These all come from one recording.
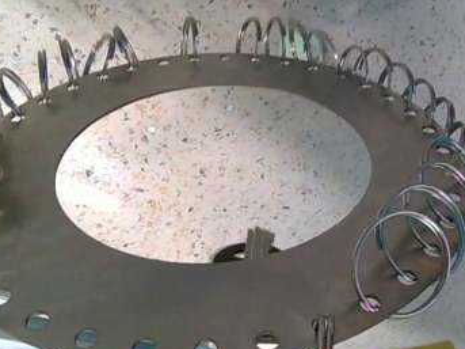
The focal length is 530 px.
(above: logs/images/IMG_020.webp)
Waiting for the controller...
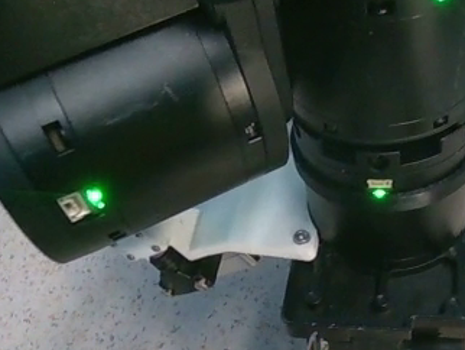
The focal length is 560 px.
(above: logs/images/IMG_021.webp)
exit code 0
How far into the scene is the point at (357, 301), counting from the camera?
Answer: around 17.6 cm
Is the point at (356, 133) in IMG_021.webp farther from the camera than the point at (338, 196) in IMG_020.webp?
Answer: no
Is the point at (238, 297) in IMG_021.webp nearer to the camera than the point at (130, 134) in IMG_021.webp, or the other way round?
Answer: the point at (130, 134) in IMG_021.webp
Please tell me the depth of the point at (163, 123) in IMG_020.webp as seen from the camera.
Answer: around 26.9 cm
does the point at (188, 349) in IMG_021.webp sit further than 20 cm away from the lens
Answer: yes
